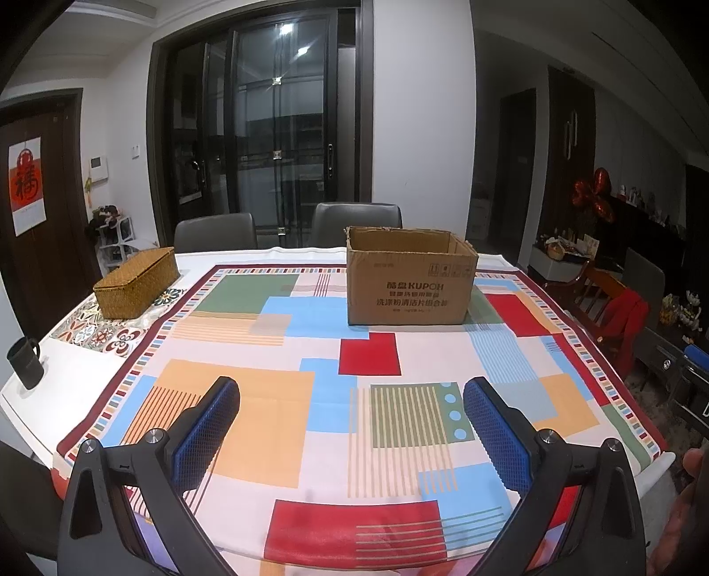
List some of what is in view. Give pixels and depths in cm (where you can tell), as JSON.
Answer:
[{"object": "woven lidded basket", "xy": [137, 283], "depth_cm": 50.9}, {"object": "black mug", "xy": [25, 363]}, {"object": "open brown cardboard box", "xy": [409, 286], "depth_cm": 46.1}, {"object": "patterned tablecloth", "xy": [283, 337], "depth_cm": 47.5}]

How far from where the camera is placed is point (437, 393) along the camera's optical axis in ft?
1.19

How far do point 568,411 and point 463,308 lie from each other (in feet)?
0.91

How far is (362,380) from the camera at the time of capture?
38.8cm

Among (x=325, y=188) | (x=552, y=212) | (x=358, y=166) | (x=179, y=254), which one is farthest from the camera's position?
(x=552, y=212)

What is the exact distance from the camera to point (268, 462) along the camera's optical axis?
0.872 feet

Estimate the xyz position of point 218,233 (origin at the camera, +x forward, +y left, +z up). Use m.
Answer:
(0.932, 0.509, 0.258)

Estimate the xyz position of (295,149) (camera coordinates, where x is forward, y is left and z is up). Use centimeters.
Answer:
(143.9, 33.6, 91.2)

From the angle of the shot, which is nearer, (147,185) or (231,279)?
(231,279)

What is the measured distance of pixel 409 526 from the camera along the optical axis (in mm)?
201

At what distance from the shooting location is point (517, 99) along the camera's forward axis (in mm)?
2032

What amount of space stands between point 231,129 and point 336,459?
182.6cm

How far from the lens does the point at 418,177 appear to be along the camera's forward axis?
1.38 metres

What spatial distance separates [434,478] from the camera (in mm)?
249

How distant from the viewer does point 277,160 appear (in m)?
1.47

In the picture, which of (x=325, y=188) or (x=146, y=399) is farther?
(x=325, y=188)

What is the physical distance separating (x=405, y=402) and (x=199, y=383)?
0.31 metres

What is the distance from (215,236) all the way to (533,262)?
2.63 meters
